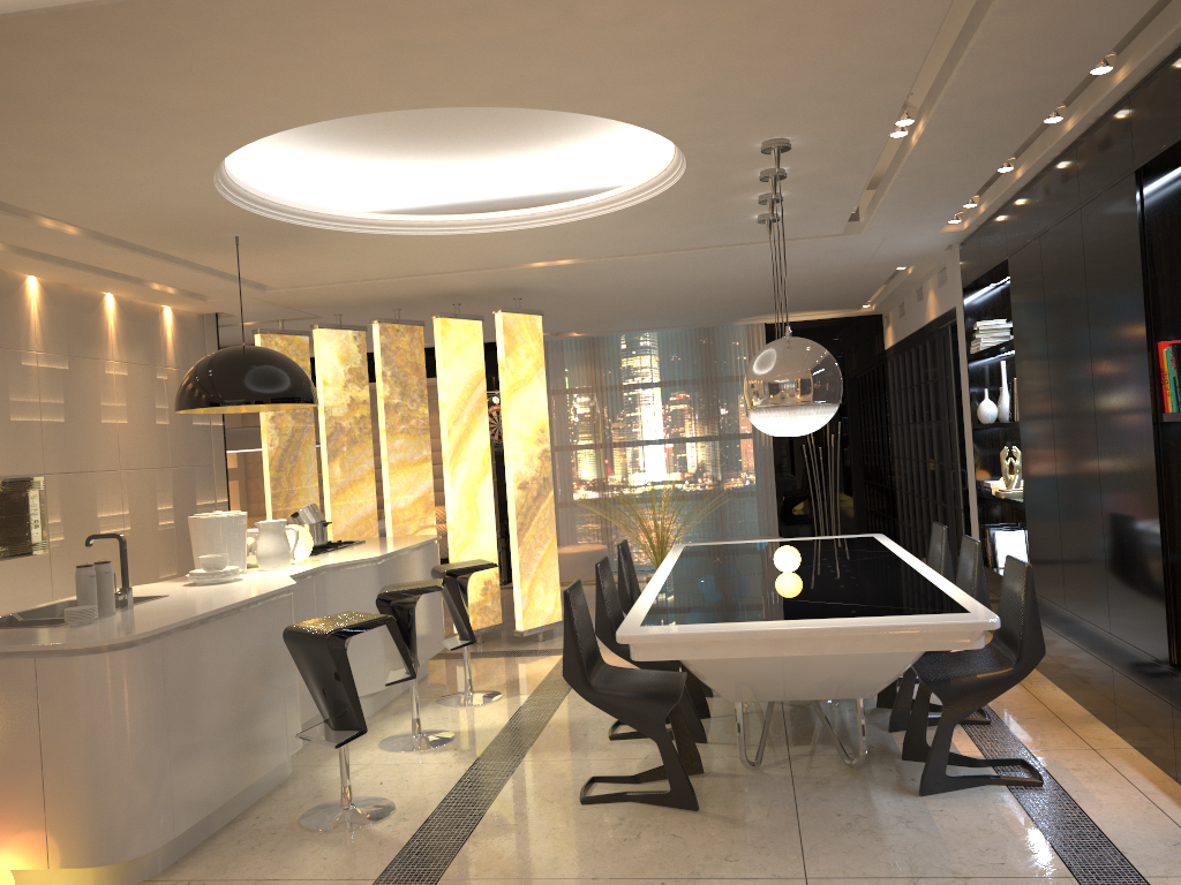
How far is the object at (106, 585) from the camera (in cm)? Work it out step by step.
Endpoints: (102, 560), (107, 616)
Real span: about 21.7 cm
Apparent span = sqrt((107 - 102)^2 + (616 - 560)^2) = 56 px
Focal length: about 1020 px
Depth = focal length * real span / apparent span = 1020 * 21.7 / 56 = 395.2 cm
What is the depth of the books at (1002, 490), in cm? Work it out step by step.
Endpoints: (982, 488), (1022, 488)
Real span: about 26.2 cm
Apparent span = 1022 - 982 = 40 px
Depth = focal length * real span / apparent span = 1020 * 26.2 / 40 = 668.1 cm
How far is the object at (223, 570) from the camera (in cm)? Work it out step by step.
Endpoints: (189, 571), (241, 569)
Real span: about 25.1 cm
Apparent span = sqrt((241 - 189)^2 + (571 - 569)^2) = 52 px
Depth = focal length * real span / apparent span = 1020 * 25.1 / 52 = 492.3 cm
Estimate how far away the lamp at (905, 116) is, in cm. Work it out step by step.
Endpoints: (908, 100), (890, 137)
Real span: about 17.5 cm
Apparent span = sqrt((908 - 890)^2 + (137 - 100)^2) = 41 px
Depth = focal length * real span / apparent span = 1020 * 17.5 / 41 = 435.4 cm
